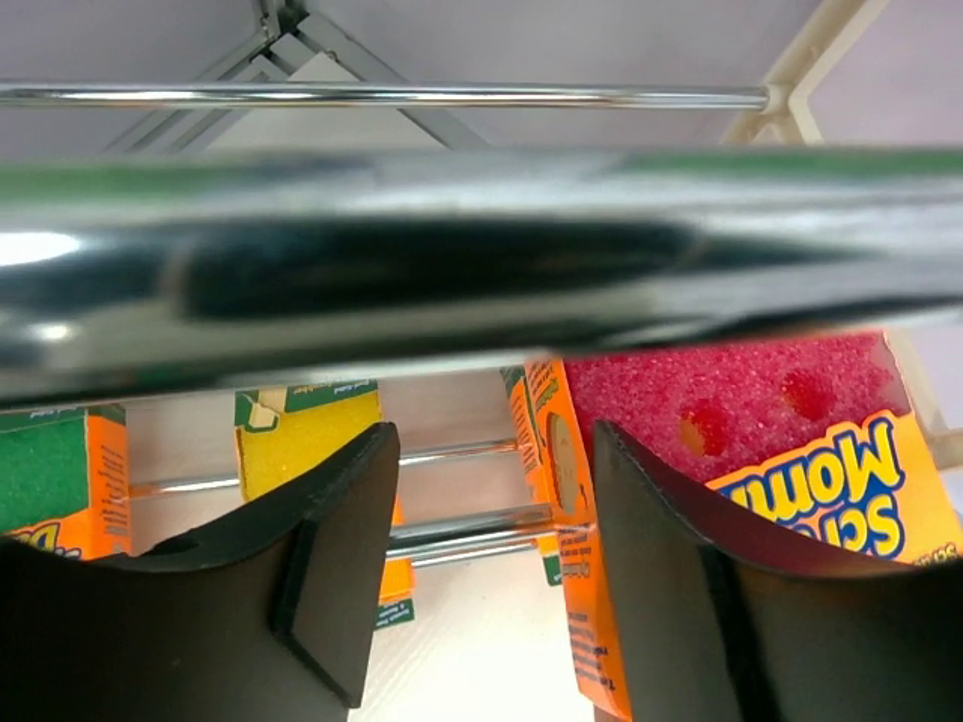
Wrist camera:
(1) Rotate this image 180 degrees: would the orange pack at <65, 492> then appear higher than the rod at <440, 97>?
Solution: yes
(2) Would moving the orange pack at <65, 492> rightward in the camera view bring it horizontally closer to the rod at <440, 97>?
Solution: yes
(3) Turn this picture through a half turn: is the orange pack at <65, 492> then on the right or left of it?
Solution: right
